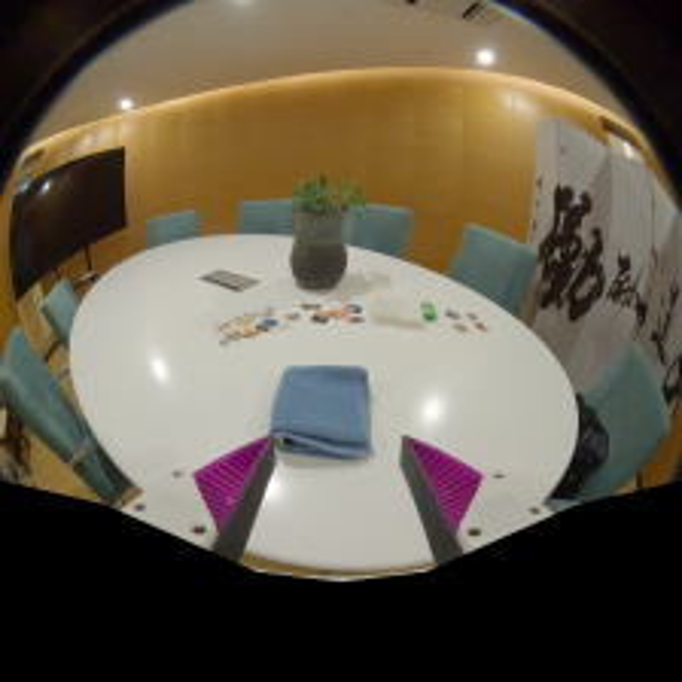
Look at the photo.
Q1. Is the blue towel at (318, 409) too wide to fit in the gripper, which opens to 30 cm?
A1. no

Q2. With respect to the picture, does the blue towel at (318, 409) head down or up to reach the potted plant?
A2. up

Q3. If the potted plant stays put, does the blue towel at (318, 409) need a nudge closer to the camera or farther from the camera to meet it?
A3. farther

